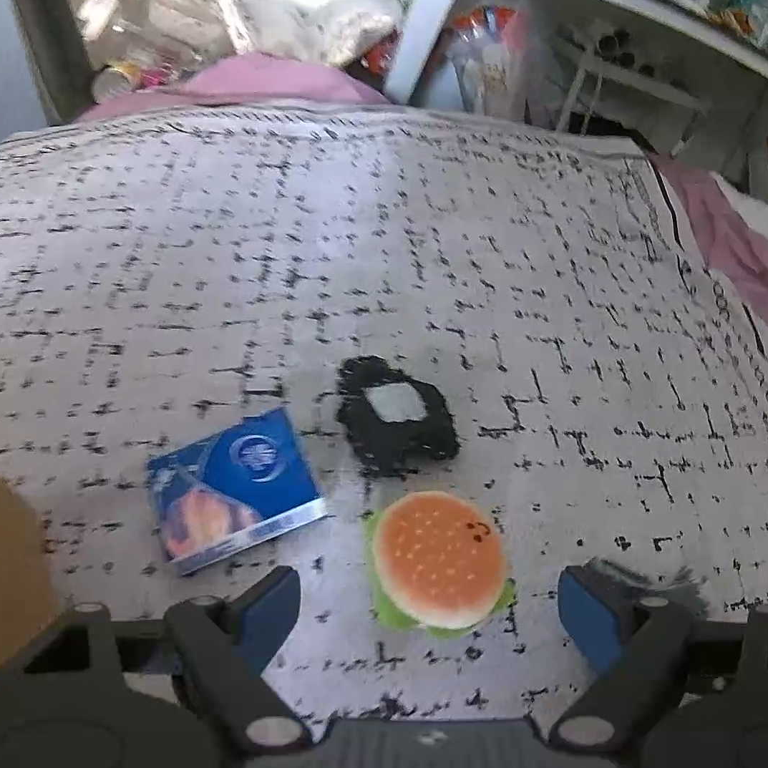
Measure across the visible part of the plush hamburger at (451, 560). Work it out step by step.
Actual size ≈ 5.1 cm
Opposite edges: (370, 576), (503, 551)
Size in the image = √((503 - 370)² + (576 - 551)²) = 135 px
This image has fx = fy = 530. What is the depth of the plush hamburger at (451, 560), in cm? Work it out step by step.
Distance = focal length · actual size / size in the image = 530 · 5.1 / 135 = 20.0 cm
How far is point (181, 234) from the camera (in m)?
0.33
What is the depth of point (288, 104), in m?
0.47
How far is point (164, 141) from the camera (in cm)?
38.9
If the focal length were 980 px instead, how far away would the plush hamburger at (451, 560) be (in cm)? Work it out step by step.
Distance = focal length · actual size / size in the image = 980 · 5.1 / 135 = 37.0 cm
